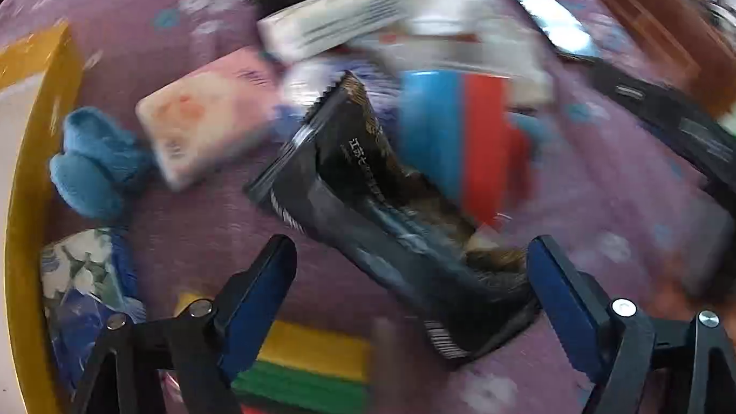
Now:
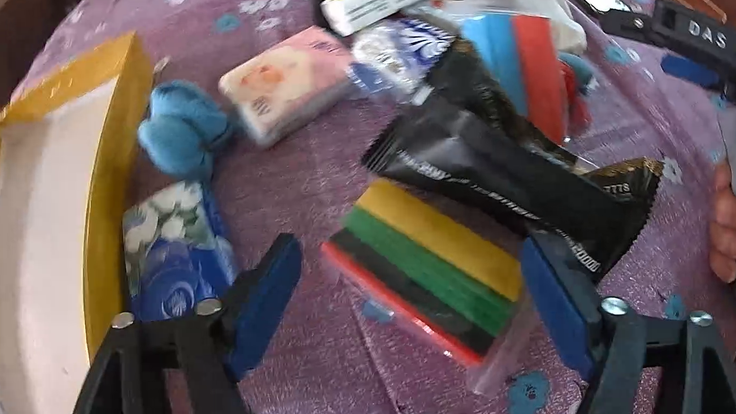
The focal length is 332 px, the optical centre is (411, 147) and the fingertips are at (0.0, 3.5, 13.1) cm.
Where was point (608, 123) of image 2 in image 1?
[555, 194]
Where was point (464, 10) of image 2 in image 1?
[413, 55]
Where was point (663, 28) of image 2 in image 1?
[654, 118]
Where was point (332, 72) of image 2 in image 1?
[253, 113]
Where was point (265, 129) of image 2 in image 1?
[176, 176]
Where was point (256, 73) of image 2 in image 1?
[175, 103]
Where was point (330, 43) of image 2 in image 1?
[260, 74]
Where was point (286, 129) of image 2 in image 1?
[201, 175]
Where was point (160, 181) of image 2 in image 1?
[73, 223]
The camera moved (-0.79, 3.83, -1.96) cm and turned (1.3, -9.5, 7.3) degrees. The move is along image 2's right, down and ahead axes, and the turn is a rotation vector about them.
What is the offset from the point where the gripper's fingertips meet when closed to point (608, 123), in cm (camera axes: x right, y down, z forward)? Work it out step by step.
In image 1: (555, 194)
Lens distortion: too large to triangulate
Estimated depth ≈ 20.6 cm
Right of the camera ≈ 14.0 cm
Down from the camera ≈ -1.7 cm
From the fingertips = (right, down, depth) − fingertips = (14.0, -1.7, 20.6) − (0.0, 3.5, 13.1) = (14.0, -5.2, 7.5) cm
Would closing now pinch that exact spot? no
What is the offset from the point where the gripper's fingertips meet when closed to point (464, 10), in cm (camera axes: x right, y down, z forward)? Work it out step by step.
In image 1: (413, 55)
Lens distortion: too large to triangulate
Estimated depth ≈ 20.7 cm
Right of the camera ≈ 3.5 cm
Down from the camera ≈ -9.2 cm
From the fingertips = (right, down, depth) − fingertips = (3.5, -9.2, 20.7) − (0.0, 3.5, 13.1) = (3.5, -12.7, 7.6) cm
Would closing now pinch that exact spot? no
